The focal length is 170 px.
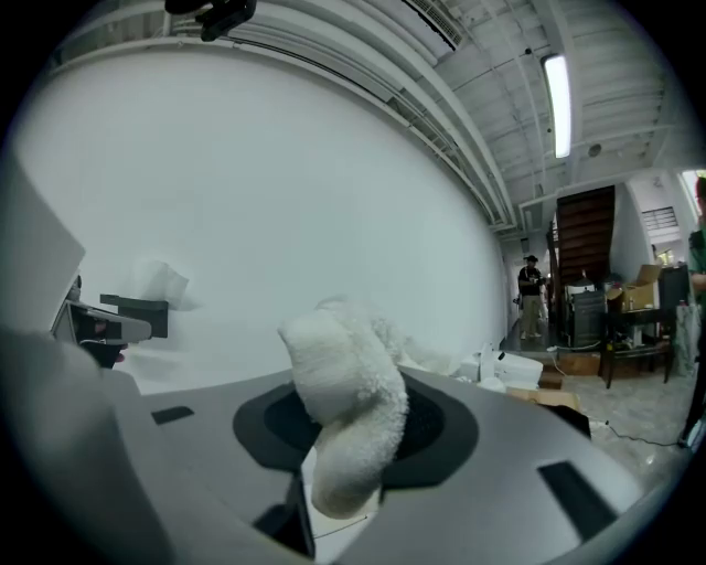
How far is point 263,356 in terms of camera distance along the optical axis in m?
0.427

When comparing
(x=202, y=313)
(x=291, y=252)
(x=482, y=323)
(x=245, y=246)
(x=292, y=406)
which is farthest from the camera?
(x=482, y=323)

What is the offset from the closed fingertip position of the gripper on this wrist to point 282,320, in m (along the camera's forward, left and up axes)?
(0.369, 0.213, -0.057)

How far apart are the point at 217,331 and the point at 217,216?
32.8 centimetres

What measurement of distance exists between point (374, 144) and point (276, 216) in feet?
2.678

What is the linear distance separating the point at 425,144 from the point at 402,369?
201.6 cm

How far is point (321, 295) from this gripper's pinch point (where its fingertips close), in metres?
0.465

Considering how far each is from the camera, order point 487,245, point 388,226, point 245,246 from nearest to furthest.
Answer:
point 245,246 < point 388,226 < point 487,245

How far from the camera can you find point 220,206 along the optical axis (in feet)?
1.280

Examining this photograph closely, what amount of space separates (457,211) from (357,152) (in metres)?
1.241

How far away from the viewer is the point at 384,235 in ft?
2.527

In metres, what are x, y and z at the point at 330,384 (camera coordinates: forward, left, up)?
(0.068, 0.011, -0.045)

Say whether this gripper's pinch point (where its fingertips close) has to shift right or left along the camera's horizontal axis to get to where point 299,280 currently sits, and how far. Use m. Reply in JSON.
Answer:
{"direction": "left", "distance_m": 0.174}

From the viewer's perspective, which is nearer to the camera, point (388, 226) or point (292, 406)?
point (292, 406)

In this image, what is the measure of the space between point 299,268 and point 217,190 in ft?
1.200

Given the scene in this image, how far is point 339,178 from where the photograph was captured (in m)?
0.656

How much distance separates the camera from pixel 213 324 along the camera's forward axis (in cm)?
36.2

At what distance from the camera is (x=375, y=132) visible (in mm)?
866

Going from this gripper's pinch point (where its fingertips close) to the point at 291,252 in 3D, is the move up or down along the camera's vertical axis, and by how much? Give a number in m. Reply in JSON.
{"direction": "up", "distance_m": 0.157}

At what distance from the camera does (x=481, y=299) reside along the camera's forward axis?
1598 millimetres

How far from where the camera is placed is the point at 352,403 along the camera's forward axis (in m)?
0.067

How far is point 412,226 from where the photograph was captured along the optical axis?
921mm

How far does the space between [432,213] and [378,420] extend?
132.5cm

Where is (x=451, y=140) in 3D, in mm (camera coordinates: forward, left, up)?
(1126, -888, 1329)

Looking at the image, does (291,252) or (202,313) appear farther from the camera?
(291,252)

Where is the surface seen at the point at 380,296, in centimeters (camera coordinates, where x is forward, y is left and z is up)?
(70.9, -10.5, -5.2)

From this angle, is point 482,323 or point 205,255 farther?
point 482,323
